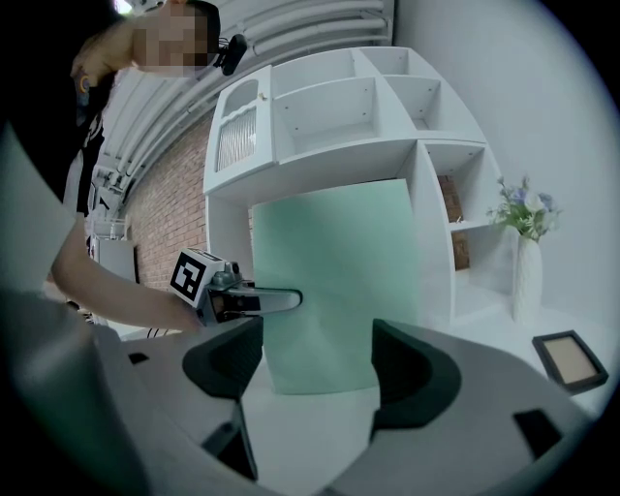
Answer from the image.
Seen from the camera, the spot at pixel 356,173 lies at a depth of 48.6cm.
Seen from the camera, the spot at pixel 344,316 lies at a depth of 17.4cm.
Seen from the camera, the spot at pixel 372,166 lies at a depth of 43.8cm.
